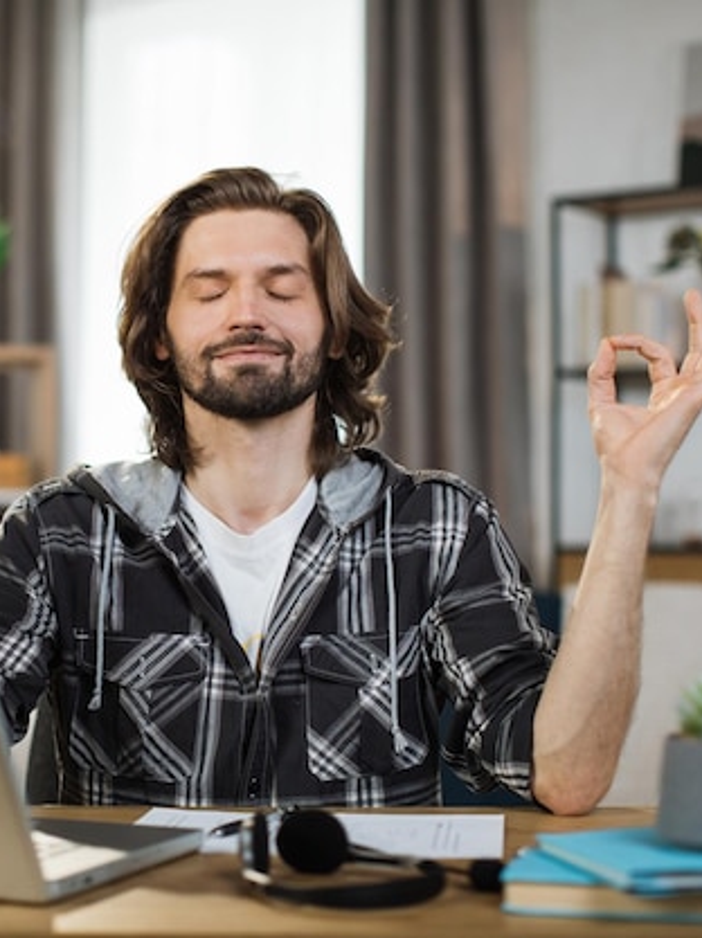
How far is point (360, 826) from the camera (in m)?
1.43
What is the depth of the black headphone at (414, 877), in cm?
123.7
